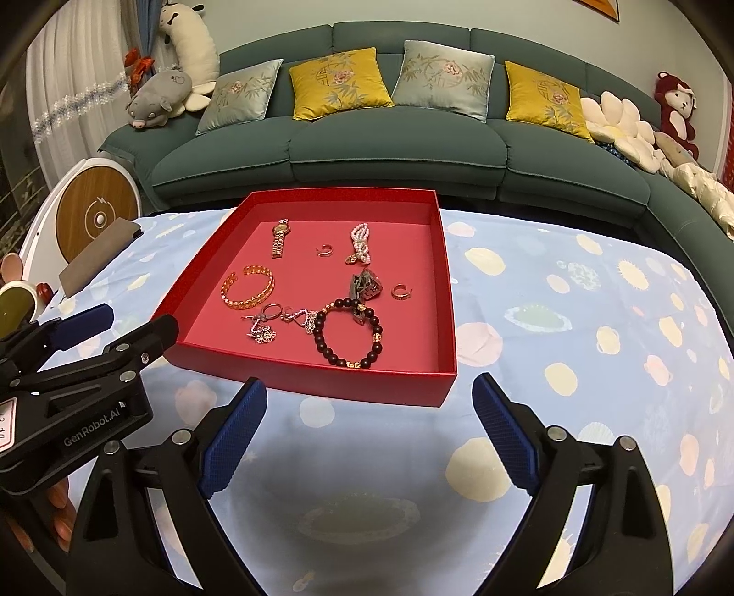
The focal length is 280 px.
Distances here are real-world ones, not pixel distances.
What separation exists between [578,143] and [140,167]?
1.833m

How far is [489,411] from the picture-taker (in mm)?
88

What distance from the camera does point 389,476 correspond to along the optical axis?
0.153 meters

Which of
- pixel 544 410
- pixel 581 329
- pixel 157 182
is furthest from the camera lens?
pixel 157 182

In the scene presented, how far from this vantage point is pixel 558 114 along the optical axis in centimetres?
80.0

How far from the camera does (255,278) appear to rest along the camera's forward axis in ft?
0.944

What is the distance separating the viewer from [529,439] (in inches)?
2.45

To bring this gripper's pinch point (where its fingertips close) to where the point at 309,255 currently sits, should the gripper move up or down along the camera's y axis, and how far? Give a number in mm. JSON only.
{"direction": "up", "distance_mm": 84}

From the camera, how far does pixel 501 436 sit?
0.250 feet

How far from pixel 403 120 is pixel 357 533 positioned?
102.3cm

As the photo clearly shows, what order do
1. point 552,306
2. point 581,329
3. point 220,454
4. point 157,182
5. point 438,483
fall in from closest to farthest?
point 220,454 → point 438,483 → point 581,329 → point 552,306 → point 157,182

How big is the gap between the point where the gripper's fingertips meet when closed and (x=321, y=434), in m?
0.081

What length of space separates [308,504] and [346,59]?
1432 mm

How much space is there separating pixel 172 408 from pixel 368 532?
182 mm

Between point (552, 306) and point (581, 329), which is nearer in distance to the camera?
point (581, 329)

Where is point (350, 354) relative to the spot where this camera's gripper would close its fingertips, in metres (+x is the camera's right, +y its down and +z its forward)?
(-0.015, 0.008, 0.090)

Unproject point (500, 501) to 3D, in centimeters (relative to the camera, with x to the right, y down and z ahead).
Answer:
(8.5, 13.1, 13.2)

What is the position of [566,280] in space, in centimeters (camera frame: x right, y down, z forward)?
(22.9, -2.0, 26.6)

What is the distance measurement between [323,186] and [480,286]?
0.775 m

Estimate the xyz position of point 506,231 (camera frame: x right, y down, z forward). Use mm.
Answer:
(182, -86, 331)

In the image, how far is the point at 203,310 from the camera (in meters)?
0.257

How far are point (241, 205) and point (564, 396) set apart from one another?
1.297 ft

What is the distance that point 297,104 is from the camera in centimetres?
98.2

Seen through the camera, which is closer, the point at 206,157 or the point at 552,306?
the point at 552,306

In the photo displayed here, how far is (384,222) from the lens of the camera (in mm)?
348

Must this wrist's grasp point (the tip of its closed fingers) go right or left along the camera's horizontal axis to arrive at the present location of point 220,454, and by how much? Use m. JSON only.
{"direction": "left", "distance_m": 0.043}

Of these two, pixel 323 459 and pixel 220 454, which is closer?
pixel 220 454
